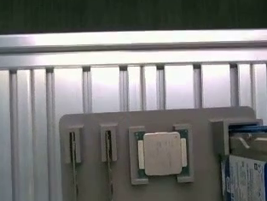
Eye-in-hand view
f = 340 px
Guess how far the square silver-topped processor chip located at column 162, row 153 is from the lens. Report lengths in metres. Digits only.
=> 0.338
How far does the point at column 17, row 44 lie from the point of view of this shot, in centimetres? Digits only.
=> 36.5
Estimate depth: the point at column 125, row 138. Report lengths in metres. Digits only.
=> 0.351
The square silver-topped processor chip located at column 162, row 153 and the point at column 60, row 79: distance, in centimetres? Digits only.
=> 13.5
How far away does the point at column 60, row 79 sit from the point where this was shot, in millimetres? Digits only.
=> 365
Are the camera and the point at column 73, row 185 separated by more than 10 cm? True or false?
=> True
